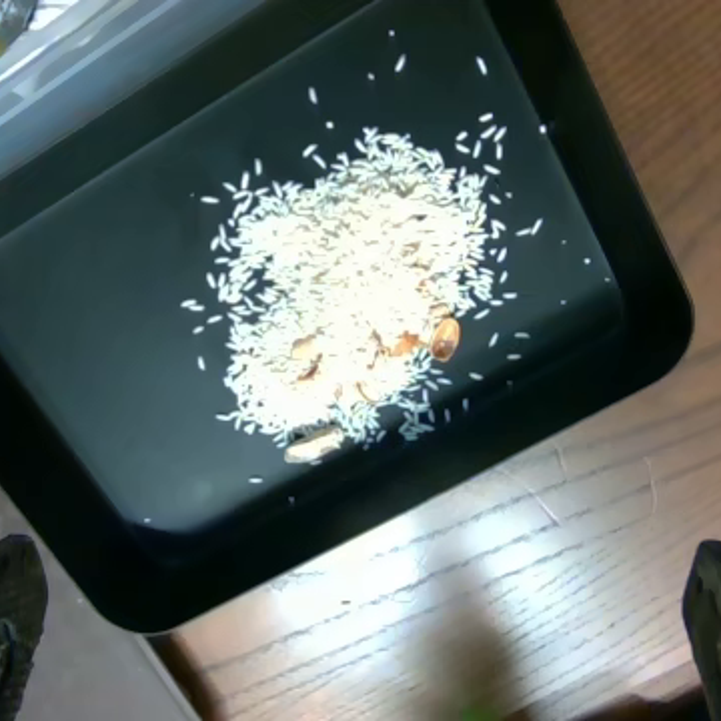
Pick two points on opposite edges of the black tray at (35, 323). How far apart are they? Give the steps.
Real size ≈ 19.8 cm
Opposite edges: (169, 72), (397, 513)
Apparent size = √((397 − 169)² + (513 − 72)²) = 496 px
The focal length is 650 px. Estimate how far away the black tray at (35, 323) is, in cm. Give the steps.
Depth = focal length × real size / apparent size = 650 × 19.8 / 496 = 25.9 cm
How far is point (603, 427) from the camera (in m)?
0.296
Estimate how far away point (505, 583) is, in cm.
31.7
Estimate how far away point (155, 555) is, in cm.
30.9
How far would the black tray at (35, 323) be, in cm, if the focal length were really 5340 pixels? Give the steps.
Depth = focal length × real size / apparent size = 5340 × 19.8 / 496 = 213.2 cm
